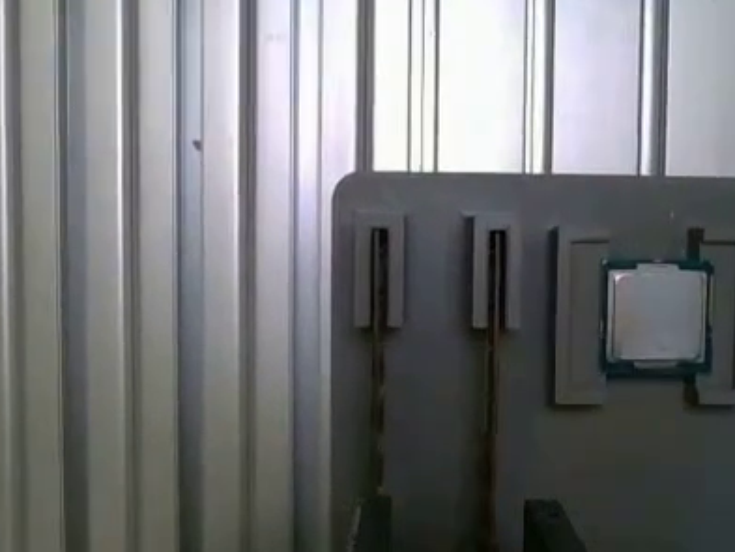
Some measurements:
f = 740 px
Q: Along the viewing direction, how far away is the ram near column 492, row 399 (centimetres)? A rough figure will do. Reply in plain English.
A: The ram near column 492, row 399 has a depth from the camera of 24 cm.
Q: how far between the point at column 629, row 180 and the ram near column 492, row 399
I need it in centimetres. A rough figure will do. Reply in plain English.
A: The direct distance between the point at column 629, row 180 and the ram near column 492, row 399 works out to 9 cm.
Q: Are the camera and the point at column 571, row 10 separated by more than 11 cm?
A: yes
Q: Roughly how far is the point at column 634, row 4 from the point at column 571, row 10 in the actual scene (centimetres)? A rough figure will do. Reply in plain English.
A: The point at column 634, row 4 and the point at column 571, row 10 sit about 2 cm from each other.
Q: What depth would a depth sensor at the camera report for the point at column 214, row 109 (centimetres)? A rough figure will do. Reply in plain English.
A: Relative to the camera, the point at column 214, row 109 sits at a depth of 25 cm.
